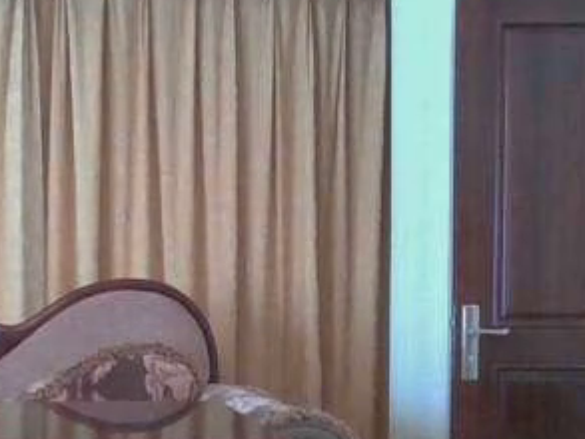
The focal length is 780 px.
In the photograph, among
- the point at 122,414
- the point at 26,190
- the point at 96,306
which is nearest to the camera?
the point at 122,414

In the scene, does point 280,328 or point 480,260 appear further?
point 280,328

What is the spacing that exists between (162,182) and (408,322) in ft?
3.780

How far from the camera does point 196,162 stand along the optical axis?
3.359 meters

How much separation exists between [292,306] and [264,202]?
0.462 m

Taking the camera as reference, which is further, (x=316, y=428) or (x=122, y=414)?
(x=316, y=428)

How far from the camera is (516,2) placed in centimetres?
272.7

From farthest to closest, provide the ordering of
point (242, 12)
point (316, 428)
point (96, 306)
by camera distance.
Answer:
point (242, 12)
point (96, 306)
point (316, 428)

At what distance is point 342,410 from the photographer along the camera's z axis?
3423 mm

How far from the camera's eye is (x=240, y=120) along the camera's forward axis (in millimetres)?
3442

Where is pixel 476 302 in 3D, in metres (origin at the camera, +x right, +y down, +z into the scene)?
(0.573, 0.269, 2.604)

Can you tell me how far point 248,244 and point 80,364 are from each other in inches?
47.37

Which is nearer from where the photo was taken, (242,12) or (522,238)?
(522,238)

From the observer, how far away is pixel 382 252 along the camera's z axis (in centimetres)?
357.0

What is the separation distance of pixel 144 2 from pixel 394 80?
1080 millimetres

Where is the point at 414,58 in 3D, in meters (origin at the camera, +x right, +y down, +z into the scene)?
(0.424, -0.572, 3.046)

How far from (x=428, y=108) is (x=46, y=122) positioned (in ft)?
4.860

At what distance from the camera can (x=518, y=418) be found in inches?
101.56

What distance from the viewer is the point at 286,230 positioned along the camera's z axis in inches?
136.33

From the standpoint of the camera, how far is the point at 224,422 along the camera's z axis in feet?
3.935

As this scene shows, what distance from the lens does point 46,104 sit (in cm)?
317.2

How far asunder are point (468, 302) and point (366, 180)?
1109 millimetres

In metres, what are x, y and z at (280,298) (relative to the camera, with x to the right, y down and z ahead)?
(-0.055, 0.342, 3.419)
